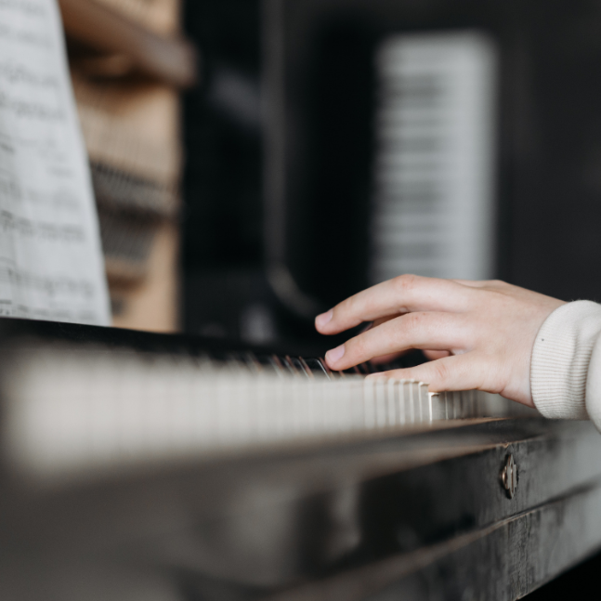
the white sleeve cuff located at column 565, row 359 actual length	8.0cm
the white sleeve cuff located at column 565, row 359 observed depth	71.8cm
